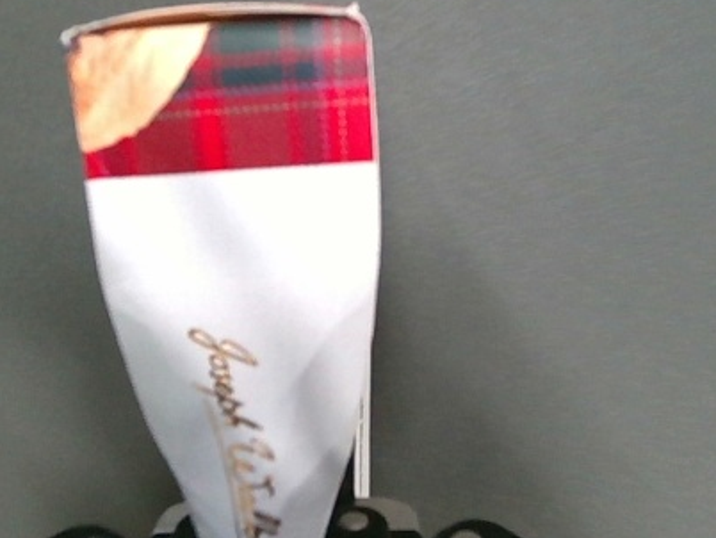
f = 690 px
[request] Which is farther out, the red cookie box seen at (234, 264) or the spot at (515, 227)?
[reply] It's the spot at (515, 227).
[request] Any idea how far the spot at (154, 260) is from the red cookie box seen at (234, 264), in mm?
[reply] 11mm or so.
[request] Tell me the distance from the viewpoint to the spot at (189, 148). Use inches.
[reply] Close to 3.6in.
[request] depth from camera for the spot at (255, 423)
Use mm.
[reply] Somewhere near 97mm.
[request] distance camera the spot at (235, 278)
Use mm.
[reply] Looks like 95mm.
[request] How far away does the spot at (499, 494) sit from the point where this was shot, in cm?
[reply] 19.3cm or so.
